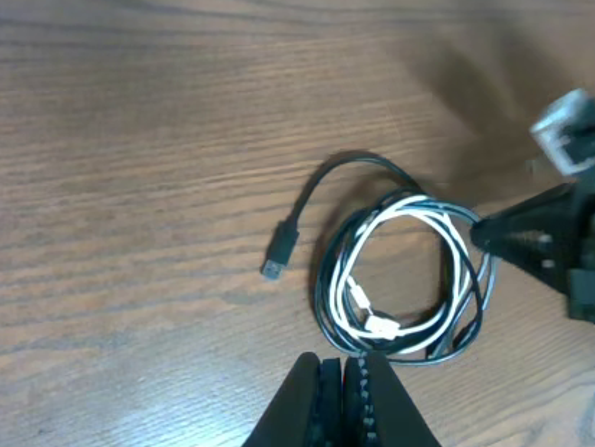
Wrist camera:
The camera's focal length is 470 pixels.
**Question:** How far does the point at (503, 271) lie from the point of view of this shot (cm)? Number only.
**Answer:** 40.5

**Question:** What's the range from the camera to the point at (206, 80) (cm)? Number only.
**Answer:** 34.7

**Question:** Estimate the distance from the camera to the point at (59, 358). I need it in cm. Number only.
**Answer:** 29.6

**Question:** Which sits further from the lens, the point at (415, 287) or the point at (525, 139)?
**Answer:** point at (525, 139)

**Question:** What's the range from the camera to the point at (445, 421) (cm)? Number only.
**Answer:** 36.8

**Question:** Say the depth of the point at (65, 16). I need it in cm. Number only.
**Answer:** 32.3

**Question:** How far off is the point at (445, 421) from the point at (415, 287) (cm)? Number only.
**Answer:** 10.9

